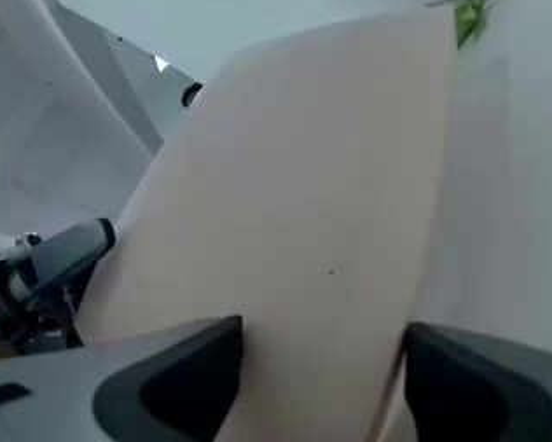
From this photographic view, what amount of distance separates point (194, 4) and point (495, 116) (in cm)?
71.4

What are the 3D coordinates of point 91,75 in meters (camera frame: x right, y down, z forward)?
(-1.201, -0.870, 1.385)

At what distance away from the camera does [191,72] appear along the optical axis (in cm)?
87.7

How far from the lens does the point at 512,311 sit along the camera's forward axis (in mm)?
95

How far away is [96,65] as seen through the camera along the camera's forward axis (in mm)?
1364

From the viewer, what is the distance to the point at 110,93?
5.474 feet

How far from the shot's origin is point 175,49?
0.78 metres

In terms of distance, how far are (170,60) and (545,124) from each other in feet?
3.58

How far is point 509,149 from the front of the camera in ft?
0.42

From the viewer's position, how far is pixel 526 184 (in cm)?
10.6

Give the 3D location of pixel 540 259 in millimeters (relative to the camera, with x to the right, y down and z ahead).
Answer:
(125, 22, 88)

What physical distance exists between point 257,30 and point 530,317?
0.68m

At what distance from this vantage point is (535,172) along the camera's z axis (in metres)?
0.10

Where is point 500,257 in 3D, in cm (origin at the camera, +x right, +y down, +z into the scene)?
(12.1, 2.3, 11.2)

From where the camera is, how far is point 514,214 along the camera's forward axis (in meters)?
0.11

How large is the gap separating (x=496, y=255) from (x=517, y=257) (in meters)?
0.01
